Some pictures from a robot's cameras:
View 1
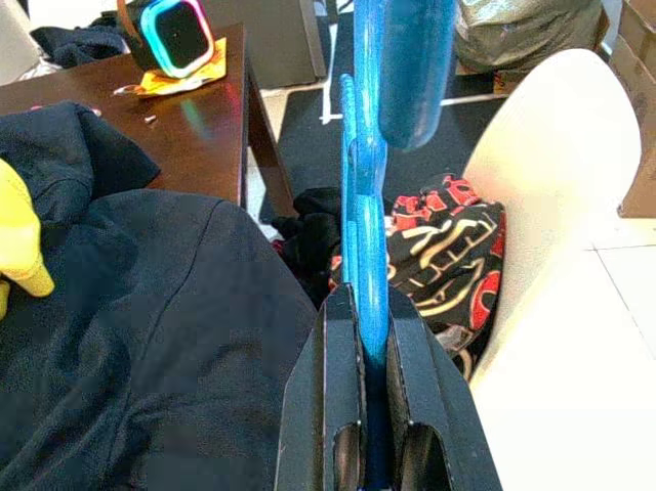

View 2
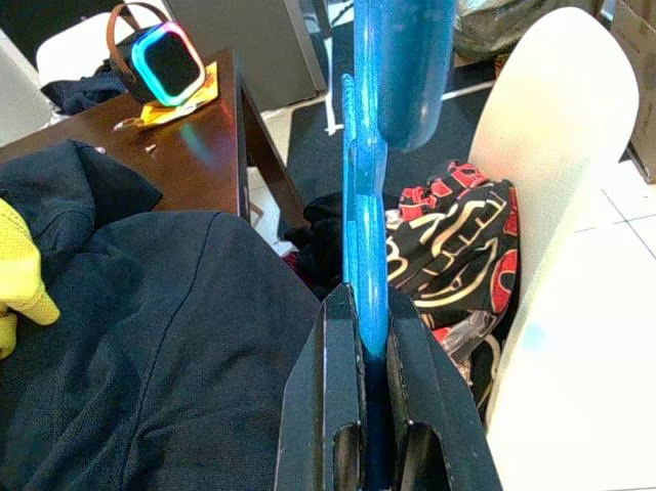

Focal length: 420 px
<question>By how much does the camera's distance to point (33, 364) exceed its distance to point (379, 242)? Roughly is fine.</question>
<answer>128 mm, approximately.</answer>
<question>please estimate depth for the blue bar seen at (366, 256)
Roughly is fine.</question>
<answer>Roughly 88 mm.</answer>
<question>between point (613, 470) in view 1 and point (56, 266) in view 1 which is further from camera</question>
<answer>That would be point (613, 470) in view 1.</answer>
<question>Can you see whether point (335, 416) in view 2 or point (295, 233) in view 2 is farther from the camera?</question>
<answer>Point (295, 233) in view 2 is the more distant one.</answer>
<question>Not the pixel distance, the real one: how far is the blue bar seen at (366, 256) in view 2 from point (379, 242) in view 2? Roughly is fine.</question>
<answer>About 5 mm, straight-line.</answer>
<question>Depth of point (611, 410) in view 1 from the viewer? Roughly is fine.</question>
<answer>Approximately 811 mm.</answer>
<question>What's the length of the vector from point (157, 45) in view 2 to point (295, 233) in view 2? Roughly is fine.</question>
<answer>Somewhere around 326 mm.</answer>
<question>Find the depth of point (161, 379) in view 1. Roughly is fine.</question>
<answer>Its depth is about 215 mm.</answer>
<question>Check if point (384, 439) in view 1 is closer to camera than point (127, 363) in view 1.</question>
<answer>Yes</answer>
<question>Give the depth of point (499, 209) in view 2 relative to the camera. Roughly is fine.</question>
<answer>395 mm or so.</answer>
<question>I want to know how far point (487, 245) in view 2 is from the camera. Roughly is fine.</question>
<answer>Around 386 mm.</answer>
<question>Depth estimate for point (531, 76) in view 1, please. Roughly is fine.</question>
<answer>That's 407 mm.</answer>
